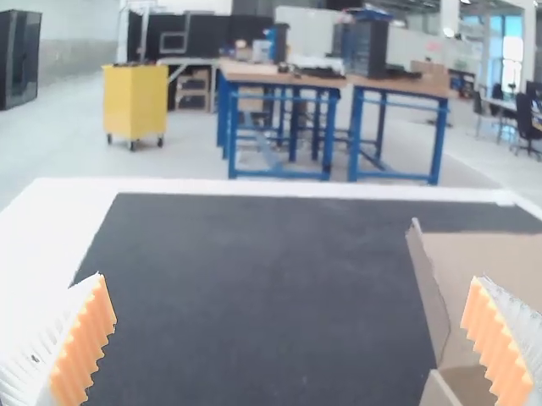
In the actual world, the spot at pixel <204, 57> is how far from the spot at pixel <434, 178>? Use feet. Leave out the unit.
16.5
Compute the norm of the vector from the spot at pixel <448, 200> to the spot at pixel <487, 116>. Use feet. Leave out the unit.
24.5
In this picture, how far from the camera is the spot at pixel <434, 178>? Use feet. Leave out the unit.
12.2
